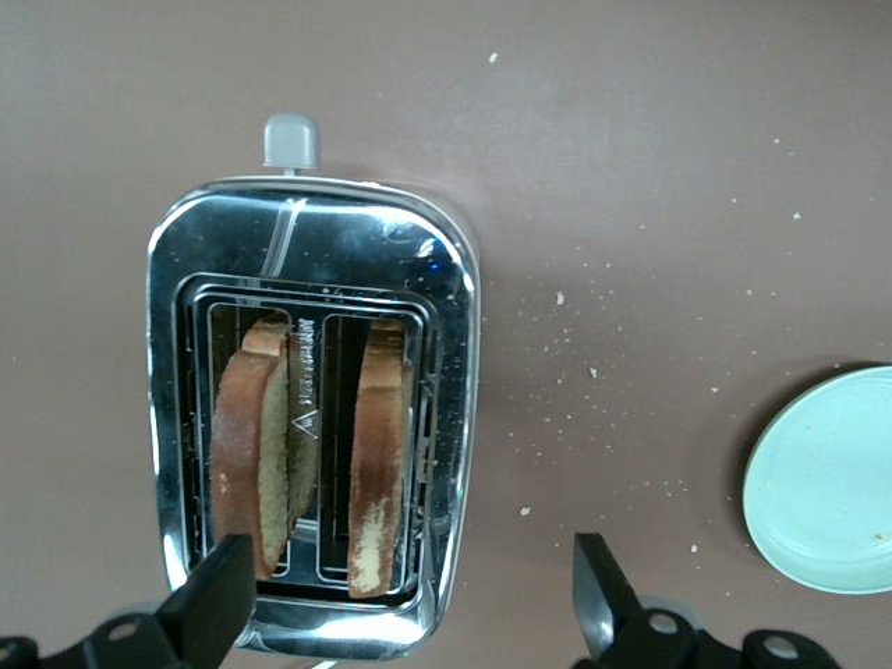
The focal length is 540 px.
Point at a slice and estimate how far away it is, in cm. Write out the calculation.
Pixel: (385, 379)
Opposite edges: (351, 457), (403, 461)
Apparent span = √((403 - 351)² + (461 - 457)²) = 52 px
Real span ≈ 2.0 cm
Depth = focal length · real span / apparent span = 540 · 2.0 / 52 = 20.8 cm
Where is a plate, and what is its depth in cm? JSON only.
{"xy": [818, 470], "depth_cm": 43.8}
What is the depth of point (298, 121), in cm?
26.6
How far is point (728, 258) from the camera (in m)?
0.403
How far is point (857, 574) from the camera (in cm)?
45.4
